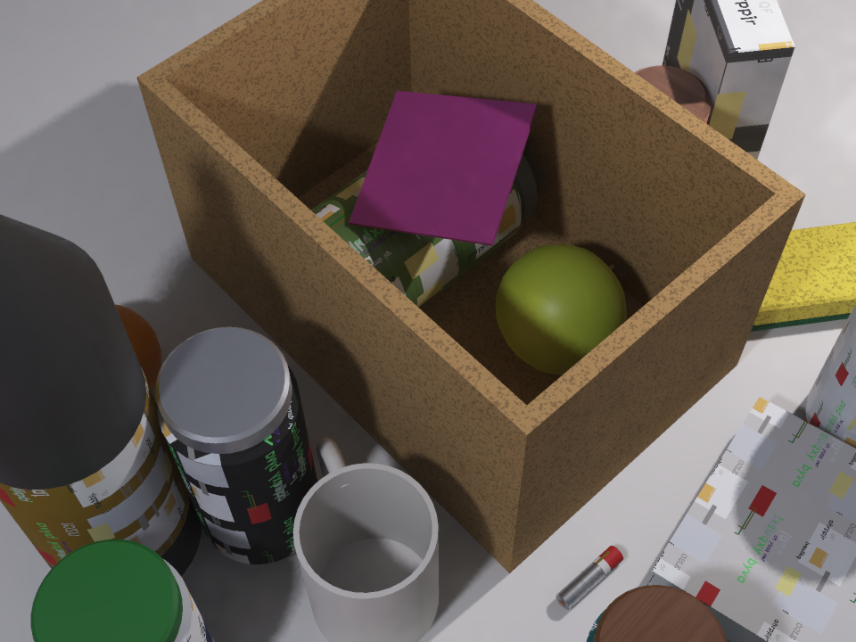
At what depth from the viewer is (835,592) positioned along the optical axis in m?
0.640

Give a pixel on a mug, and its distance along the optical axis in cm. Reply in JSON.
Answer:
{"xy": [367, 551], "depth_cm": 68.5}

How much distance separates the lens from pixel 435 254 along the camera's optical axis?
71.7cm

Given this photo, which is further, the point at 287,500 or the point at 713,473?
the point at 713,473

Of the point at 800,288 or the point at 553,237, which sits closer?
the point at 800,288

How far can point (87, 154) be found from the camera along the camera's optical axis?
2.794ft

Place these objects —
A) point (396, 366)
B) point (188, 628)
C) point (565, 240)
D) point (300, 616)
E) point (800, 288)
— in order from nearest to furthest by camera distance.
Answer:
point (188, 628), point (396, 366), point (300, 616), point (800, 288), point (565, 240)

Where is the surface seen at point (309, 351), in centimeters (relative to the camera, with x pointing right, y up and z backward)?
(-7.1, -1.8, -72.0)

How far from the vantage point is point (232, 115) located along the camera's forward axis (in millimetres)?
719

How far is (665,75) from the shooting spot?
70.4 cm

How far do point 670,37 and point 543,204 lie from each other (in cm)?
13.4

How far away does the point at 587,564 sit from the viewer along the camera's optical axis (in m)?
0.683

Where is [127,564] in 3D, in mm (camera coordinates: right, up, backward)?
(-137, -112, -551)

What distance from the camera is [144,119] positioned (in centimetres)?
86.9

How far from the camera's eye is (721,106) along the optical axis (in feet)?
2.309

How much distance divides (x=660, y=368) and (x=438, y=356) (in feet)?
0.435

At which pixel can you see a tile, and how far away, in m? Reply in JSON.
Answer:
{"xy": [444, 167], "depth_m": 0.693}

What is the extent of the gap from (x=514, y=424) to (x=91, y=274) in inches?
7.68

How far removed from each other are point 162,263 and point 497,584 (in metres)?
0.310
